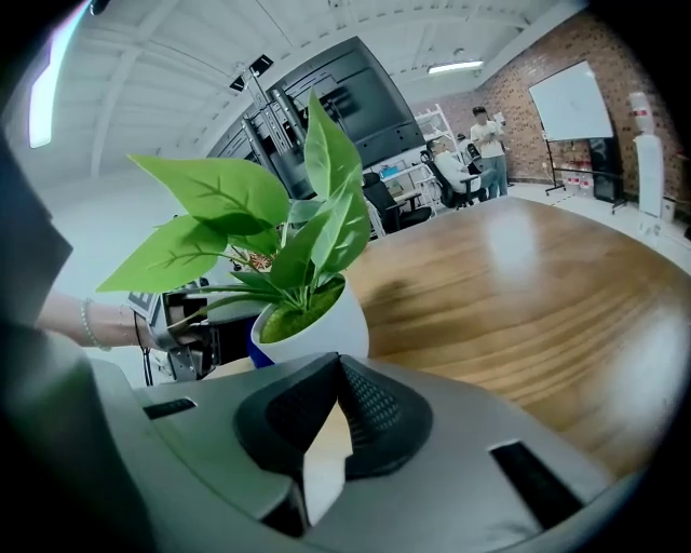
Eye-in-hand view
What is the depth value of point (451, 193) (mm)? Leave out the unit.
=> 1679
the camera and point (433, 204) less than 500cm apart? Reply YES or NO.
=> YES.
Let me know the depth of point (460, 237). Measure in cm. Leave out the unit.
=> 27.2
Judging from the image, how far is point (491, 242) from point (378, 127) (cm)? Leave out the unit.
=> 65.5
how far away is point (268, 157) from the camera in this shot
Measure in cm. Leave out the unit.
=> 61.4
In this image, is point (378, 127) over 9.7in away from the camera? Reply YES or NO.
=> YES.
